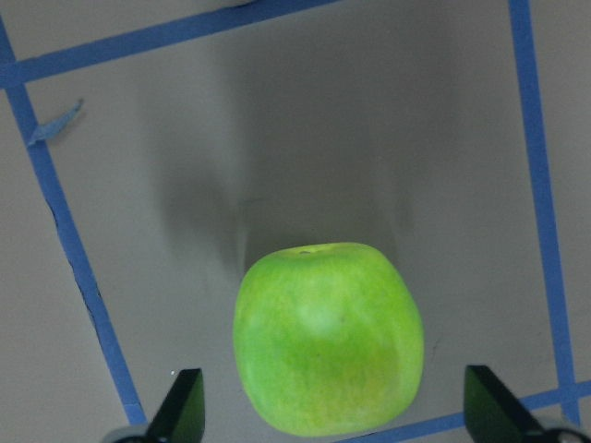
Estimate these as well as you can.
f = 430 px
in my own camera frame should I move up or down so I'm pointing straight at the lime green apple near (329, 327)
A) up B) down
A)
